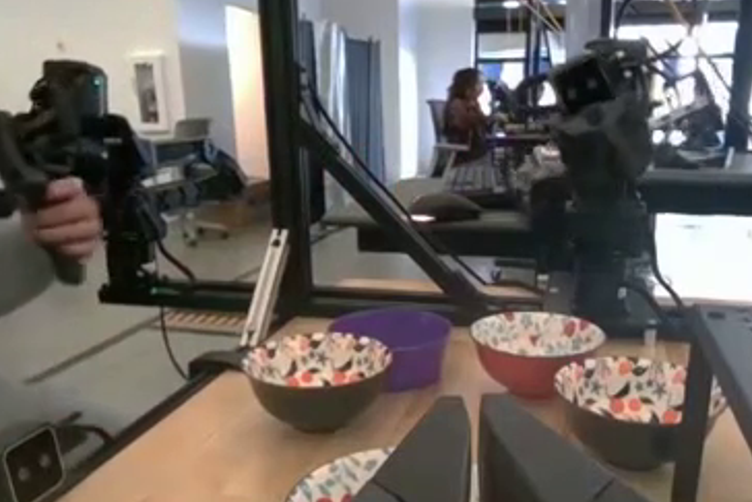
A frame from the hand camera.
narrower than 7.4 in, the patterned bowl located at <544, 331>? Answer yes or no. Yes
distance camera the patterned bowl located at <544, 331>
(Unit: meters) Roughly 0.627 m
